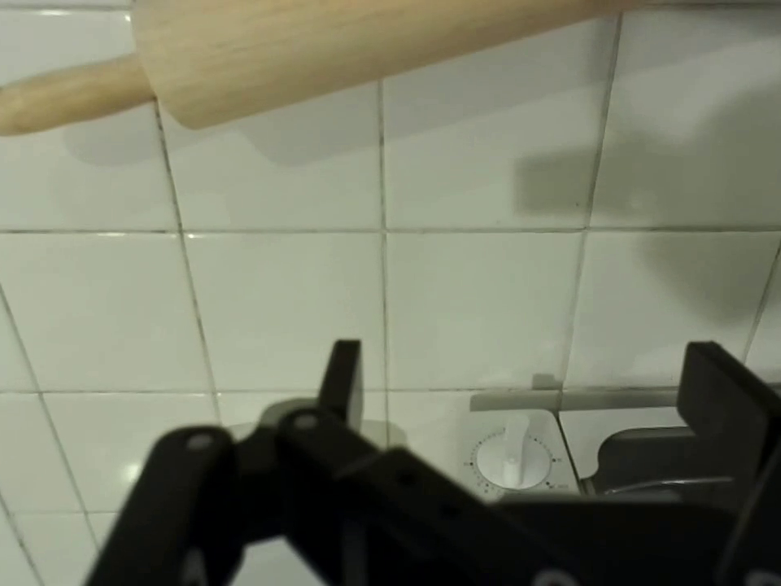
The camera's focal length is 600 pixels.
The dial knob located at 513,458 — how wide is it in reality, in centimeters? Roughly 3.8 cm
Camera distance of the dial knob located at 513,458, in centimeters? Roughly 30.9 cm
